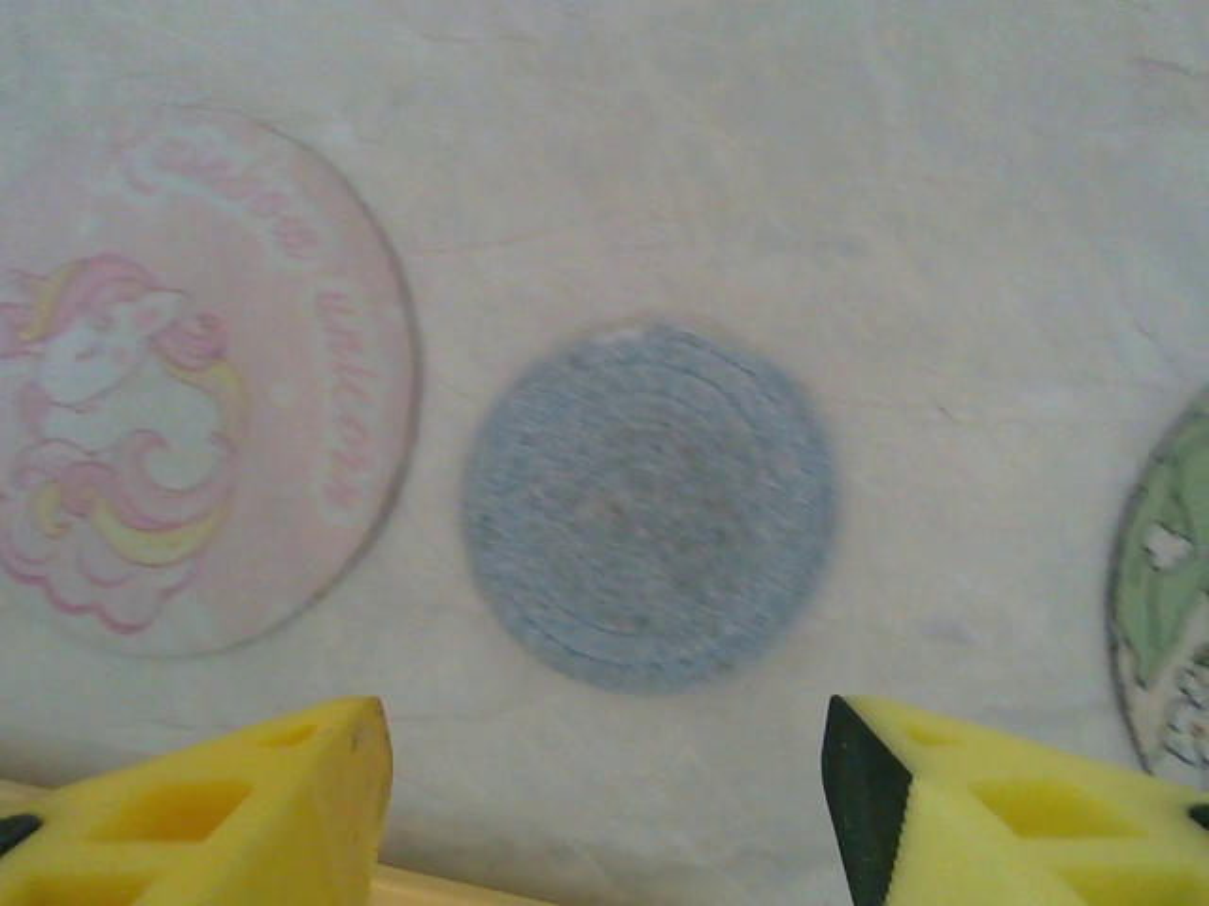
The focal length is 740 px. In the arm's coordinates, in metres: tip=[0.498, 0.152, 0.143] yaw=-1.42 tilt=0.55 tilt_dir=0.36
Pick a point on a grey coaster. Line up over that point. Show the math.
Grey coaster: pixel (647, 503)
Where the gripper would land: (660, 612)
Error right in the picture ≈ -0.003 m
Error up in the picture ≈ 0.031 m
Picture right, in the arm's axes = (cos(yaw), sin(yaw)) = (cos(-1.42), sin(-1.42)) = (0.150, -0.989)
Picture up, in the arm's axes = (-sin(yaw), cos(yaw)) = (0.989, 0.150)
Move = error right × picture right + error up × picture up = -0.003 × (0.150, -0.989) + 0.031 × (0.989, 0.150) = (0.030, 0.008) m
New position = tip + move = (0.498, 0.152) + (0.030, 0.008) = (0.528, 0.160) m
Distance to move = √(0.030² + 0.008²) = 0.031 m
Lined up before the move (within 0.02 m)? 0.031 ≥ 0.02, so no
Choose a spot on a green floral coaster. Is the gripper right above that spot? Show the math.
Green floral coaster: pixel (1162, 625)
Where the gripper would land: (660, 612)
Error right in the picture ≈ 0.131 m
Error up in the picture ≈ -0.004 m
Picture right, in the arm's axes = (cos(yaw), sin(yaw)) = (cos(-1.42), sin(-1.42)) = (0.150, -0.989)
Picture up, in the arm's axes = (-sin(yaw), cos(yaw)) = (0.989, 0.150)
Move = error right × picture right + error up × picture up = 0.131 × (0.150, -0.989) + (-0.004) × (0.989, 0.150) = (0.016, -0.130) m
New position = tip + move = (0.498, 0.152) + (0.016, -0.130) = (0.514, 0.022) m
Distance to move = √(0.016² + (-0.130)²) = 0.131 m
Lined up (within 0.02 m)? 0.131 ≥ 0.02, so no
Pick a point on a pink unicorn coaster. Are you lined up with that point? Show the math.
Pink unicorn coaster: pixel (180, 378)
Where the gripper would land: (660, 612)
Error right in the picture ≈ -0.157 m
Error up in the picture ≈ 0.074 m
Picture right, in the arm's axes = (cos(yaw), sin(yaw)) = (cos(-1.42), sin(-1.42)) = (0.150, -0.989)
Picture up, in the arm's axes = (-sin(yaw), cos(yaw)) = (0.989, 0.150)
Move = error right × picture right + error up × picture up = -0.157 × (0.150, -0.989) + 0.074 × (0.989, 0.150) = (0.050, 0.166) m
New position = tip + move = (0.498, 0.152) + (0.050, 0.166) = (0.548, 0.318) m
Distance to move = √(0.050² + 0.166²) = 0.173 m
Lined up (within 0.02 m)? 0.173 ≥ 0.02, so no
